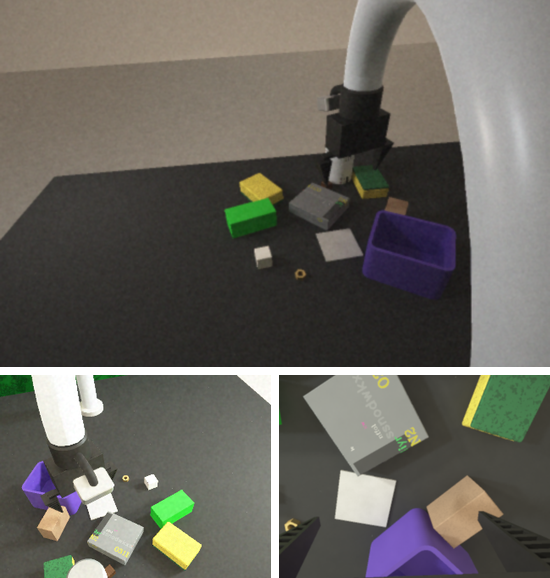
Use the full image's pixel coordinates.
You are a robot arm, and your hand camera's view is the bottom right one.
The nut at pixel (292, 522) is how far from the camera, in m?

0.230 m

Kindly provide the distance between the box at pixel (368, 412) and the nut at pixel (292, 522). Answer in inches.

6.9 in

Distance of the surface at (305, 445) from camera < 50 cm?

yes

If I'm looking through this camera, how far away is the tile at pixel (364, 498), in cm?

23.6 cm

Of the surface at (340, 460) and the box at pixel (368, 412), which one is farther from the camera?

the surface at (340, 460)

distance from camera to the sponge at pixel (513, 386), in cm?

18.3 cm

